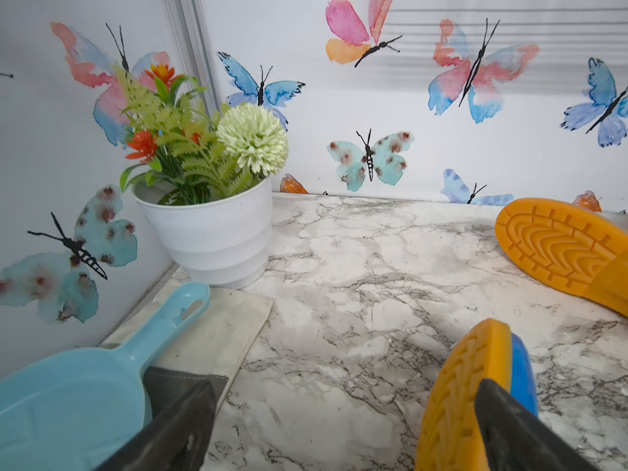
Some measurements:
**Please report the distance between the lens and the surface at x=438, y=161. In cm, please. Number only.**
44.5

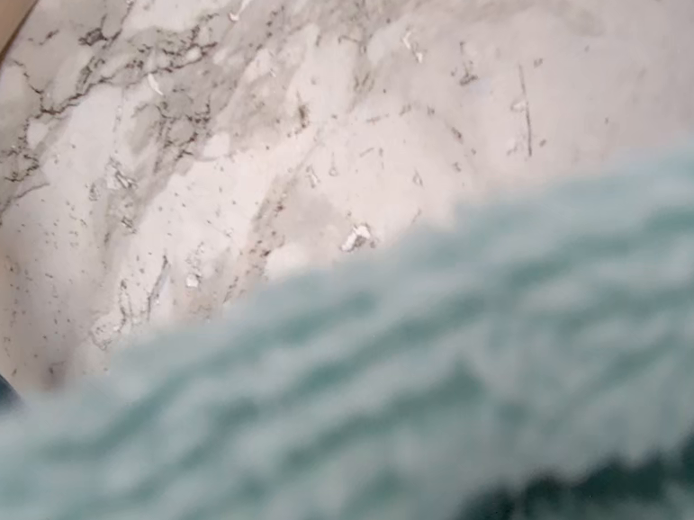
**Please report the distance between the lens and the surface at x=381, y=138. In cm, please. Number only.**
18.1

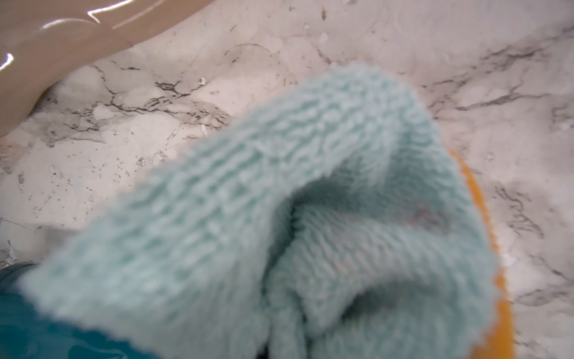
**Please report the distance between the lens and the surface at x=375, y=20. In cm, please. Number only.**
11.4

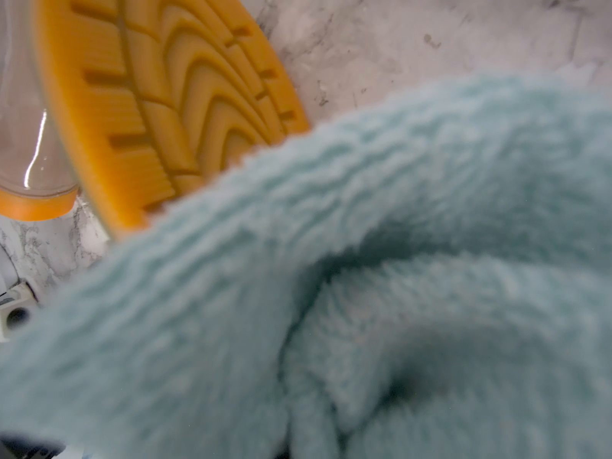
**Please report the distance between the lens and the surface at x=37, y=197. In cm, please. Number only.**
22.6

